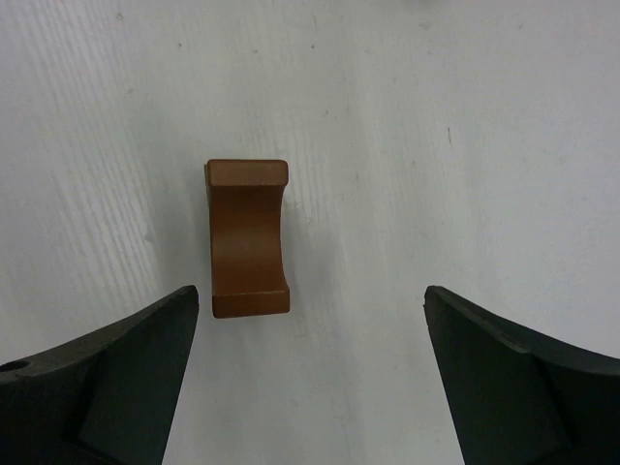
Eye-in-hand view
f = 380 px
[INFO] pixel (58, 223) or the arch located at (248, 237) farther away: Pixel (58, 223)
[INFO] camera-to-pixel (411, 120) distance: 0.21 m
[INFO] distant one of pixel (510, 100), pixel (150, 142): Pixel (510, 100)
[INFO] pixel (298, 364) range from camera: 0.21 m
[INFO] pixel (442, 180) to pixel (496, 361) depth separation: 0.13 m
